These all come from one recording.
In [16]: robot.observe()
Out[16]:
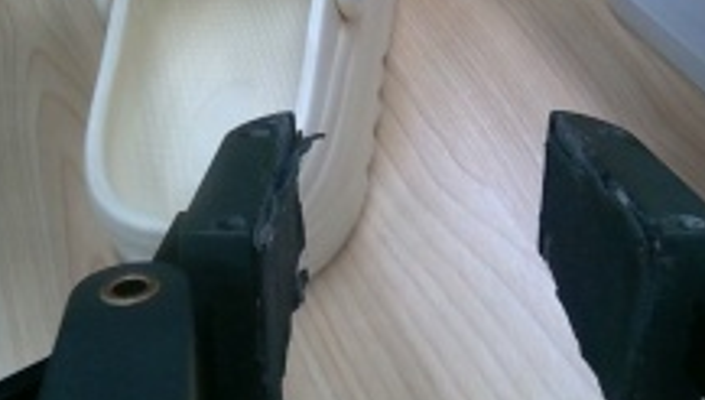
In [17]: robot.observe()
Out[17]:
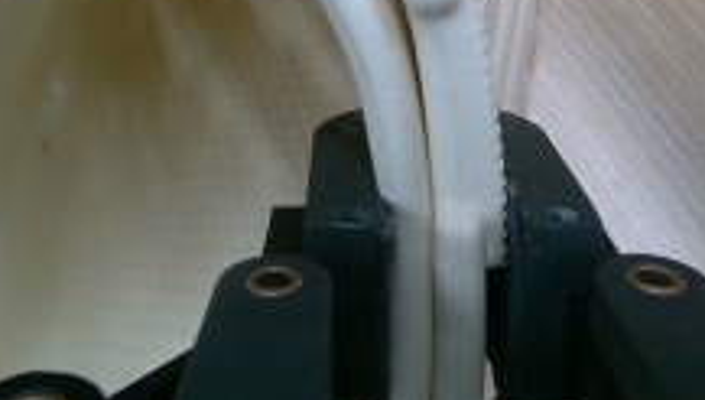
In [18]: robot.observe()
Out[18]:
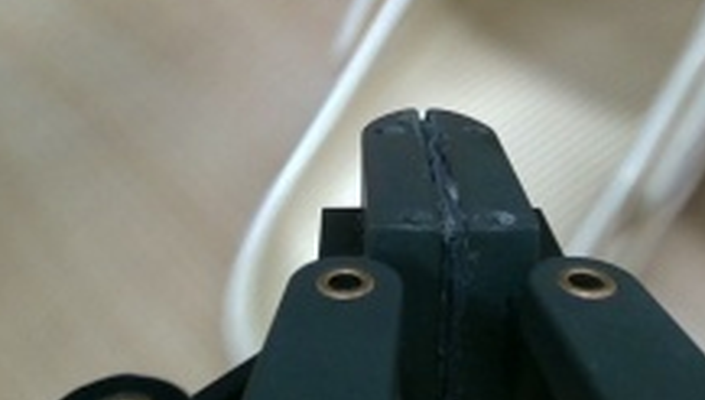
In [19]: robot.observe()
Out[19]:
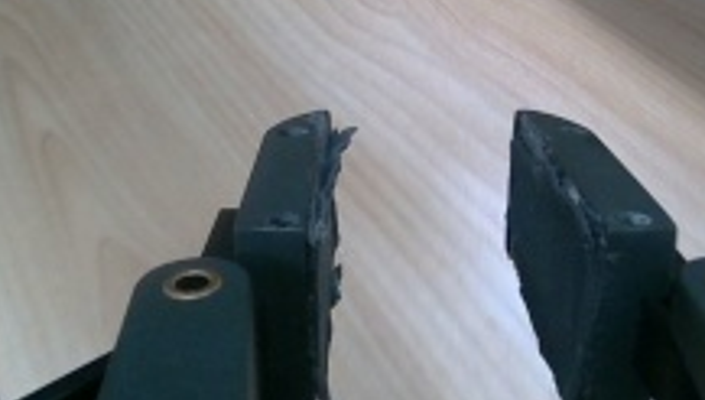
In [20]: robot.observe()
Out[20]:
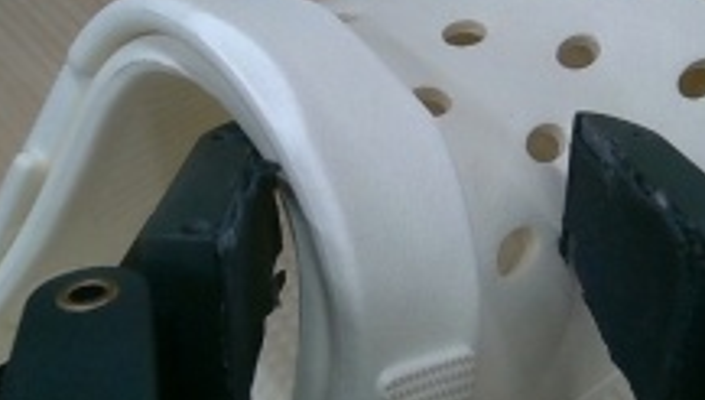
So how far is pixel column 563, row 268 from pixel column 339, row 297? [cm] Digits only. 3.6
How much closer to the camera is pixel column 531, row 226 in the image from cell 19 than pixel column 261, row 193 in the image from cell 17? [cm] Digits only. 7.5
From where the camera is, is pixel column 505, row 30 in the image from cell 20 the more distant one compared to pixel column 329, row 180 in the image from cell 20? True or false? true
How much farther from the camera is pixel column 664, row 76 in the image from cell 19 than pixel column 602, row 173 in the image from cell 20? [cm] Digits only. 13.8
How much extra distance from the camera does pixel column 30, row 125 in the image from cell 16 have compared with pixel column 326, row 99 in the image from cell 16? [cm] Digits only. 8.6
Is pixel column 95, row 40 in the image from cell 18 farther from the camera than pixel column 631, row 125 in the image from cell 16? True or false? true
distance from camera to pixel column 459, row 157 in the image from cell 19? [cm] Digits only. 22.7
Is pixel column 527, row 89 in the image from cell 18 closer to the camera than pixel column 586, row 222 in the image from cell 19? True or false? false
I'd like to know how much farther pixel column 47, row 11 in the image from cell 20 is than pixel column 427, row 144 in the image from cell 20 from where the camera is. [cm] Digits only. 16.4
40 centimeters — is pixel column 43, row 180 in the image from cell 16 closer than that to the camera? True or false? true
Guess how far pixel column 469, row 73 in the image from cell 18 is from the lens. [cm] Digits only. 23.3
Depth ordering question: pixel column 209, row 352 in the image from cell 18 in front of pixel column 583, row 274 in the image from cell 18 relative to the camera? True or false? false
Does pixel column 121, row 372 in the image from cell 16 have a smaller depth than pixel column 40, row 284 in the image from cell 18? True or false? true
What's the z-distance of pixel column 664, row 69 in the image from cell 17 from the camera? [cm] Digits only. 15.7
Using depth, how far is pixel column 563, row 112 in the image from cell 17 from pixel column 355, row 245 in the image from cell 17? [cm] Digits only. 10.1
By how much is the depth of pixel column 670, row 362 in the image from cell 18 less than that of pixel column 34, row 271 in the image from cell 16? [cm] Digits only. 19.8
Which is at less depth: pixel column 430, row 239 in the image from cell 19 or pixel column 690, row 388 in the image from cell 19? pixel column 690, row 388 in the image from cell 19
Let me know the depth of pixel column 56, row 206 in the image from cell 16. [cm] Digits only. 27.0
